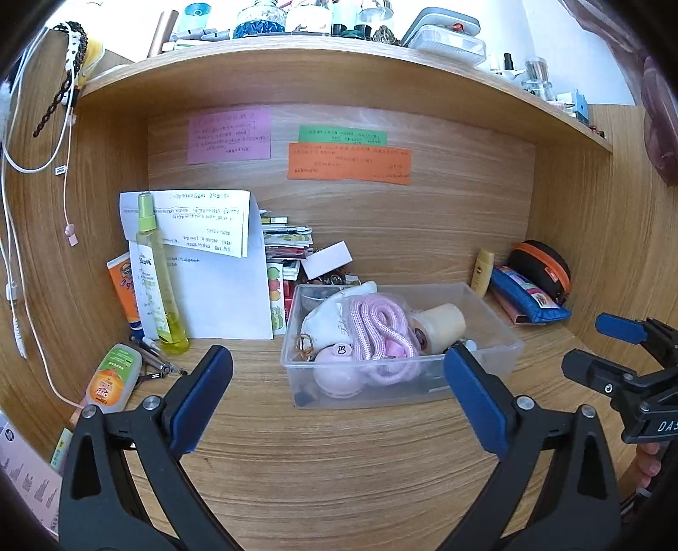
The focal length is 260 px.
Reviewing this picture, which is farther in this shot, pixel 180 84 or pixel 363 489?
pixel 180 84

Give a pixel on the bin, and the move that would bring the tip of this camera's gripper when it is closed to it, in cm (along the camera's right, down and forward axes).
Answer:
(500,356), offset (17.1, 5.0, 9.8)

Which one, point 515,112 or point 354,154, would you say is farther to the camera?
point 354,154

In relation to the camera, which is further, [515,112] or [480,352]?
[515,112]

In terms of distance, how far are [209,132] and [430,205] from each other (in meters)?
0.40

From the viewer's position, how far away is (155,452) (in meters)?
0.04

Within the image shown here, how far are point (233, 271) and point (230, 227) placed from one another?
82 millimetres

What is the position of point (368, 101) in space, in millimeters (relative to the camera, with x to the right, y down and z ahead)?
(43, -260, 325)

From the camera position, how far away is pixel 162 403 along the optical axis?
0.202 feet

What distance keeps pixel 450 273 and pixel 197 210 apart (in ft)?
1.52

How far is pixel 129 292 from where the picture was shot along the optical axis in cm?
27.8

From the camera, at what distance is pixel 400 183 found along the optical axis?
0.42 metres

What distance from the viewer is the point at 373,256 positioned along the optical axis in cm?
46.4

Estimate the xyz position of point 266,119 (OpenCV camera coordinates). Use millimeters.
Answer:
(-112, -243, 343)

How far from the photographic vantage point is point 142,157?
302 mm

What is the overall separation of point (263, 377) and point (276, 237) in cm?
18.0

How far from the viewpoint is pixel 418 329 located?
0.29 metres

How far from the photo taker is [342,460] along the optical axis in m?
0.19
